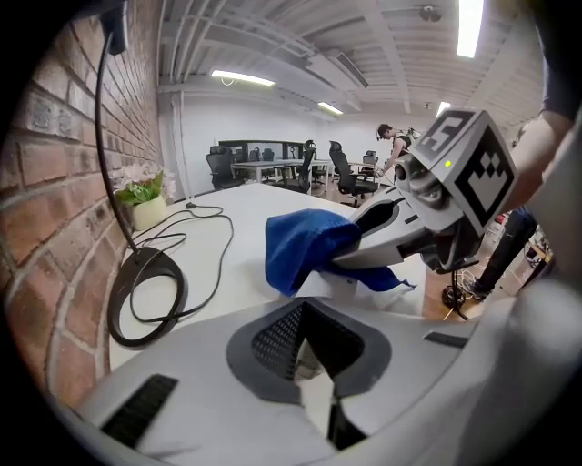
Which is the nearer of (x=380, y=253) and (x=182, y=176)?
(x=380, y=253)

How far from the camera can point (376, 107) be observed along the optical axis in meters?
3.526

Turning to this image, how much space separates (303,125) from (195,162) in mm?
3824

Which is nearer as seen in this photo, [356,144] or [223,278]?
[223,278]

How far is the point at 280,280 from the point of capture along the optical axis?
0.145m

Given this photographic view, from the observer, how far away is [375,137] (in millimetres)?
3873

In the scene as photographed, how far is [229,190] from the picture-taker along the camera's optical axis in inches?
23.93

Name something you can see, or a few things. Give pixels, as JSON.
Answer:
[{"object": "power strip", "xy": [334, 284]}]

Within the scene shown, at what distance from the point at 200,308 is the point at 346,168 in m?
2.254

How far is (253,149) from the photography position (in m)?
3.521

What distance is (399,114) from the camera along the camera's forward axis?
10.281 ft

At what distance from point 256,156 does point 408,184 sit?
4.346 meters

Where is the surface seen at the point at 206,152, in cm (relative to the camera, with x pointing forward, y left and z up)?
(266.0, 229.1, 178.5)

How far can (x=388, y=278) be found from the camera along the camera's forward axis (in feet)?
0.480

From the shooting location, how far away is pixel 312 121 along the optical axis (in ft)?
14.974

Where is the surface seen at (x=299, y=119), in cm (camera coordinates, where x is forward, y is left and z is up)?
(416.8, 10.4, 382.6)

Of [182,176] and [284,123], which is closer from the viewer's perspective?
[182,176]

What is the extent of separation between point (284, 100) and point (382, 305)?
16.950ft
